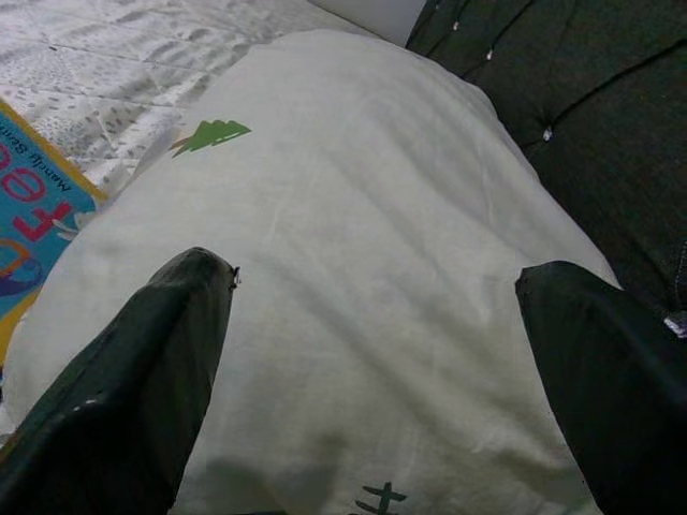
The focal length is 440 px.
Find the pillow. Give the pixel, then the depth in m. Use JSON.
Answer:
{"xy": [354, 215], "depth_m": 0.204}

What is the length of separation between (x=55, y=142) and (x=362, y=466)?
14.85 inches

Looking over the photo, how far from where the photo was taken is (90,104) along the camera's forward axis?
0.443 meters

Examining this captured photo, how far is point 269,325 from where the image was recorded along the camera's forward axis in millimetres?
174

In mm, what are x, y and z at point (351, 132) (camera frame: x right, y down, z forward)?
(5, -70, 251)

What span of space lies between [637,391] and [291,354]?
0.414ft

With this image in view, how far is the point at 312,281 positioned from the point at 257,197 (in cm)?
5.5

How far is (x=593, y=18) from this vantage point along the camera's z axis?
1.460ft

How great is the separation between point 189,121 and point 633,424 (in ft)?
0.987

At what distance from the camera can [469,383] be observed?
0.567 feet

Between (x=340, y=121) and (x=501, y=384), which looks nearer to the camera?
(x=501, y=384)

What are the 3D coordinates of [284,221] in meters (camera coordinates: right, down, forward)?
(-0.026, -0.015, 0.198)

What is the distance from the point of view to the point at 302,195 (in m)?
0.209

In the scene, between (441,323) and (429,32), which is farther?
(429,32)

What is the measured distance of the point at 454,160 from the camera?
26.0 cm

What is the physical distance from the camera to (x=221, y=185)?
217 mm

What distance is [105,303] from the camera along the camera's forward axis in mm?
185

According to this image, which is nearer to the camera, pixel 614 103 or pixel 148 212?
pixel 148 212
